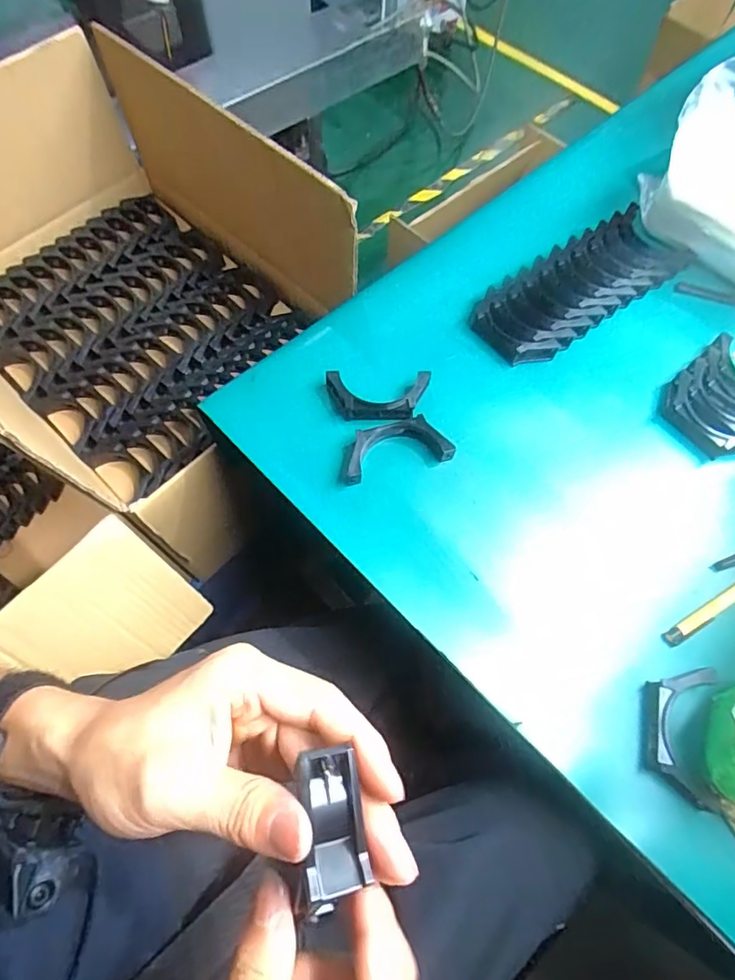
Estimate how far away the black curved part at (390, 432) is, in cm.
46.2
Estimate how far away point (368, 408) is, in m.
0.469
